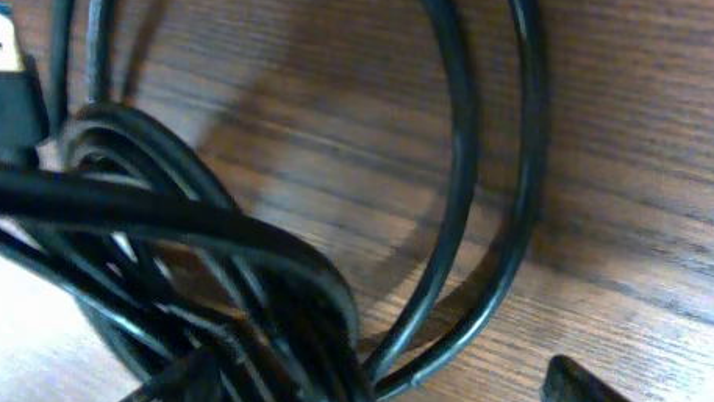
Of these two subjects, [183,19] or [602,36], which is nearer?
[602,36]

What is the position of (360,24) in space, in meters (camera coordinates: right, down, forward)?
(0.001, -0.043, 0.123)

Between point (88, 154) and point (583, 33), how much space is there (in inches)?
4.49

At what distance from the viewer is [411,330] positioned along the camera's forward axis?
0.131 metres

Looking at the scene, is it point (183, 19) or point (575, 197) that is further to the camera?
point (183, 19)

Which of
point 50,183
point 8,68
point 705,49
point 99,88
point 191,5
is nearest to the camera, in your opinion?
point 50,183

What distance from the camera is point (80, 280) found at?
0.137m

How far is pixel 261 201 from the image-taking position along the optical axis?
149 mm

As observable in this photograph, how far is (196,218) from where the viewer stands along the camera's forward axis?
7.9cm

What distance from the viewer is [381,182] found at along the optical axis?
130 millimetres

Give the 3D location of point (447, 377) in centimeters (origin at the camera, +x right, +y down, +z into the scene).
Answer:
(2.4, 4.7, 13.4)

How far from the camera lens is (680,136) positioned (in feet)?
0.320

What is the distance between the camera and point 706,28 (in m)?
0.091

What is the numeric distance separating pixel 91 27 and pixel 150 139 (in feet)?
0.268

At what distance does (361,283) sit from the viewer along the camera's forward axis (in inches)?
5.49

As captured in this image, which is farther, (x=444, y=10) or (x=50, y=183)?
(x=444, y=10)

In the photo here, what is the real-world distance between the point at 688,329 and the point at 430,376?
6.3 centimetres

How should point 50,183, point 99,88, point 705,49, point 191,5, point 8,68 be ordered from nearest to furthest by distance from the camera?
1. point 50,183
2. point 705,49
3. point 8,68
4. point 191,5
5. point 99,88

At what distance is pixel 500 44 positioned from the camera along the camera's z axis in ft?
0.358

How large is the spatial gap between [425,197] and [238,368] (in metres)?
0.059

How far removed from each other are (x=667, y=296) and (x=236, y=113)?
11.8cm

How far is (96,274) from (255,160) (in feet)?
0.169

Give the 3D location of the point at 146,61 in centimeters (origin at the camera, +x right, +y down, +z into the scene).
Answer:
(-6.4, -4.2, 15.7)
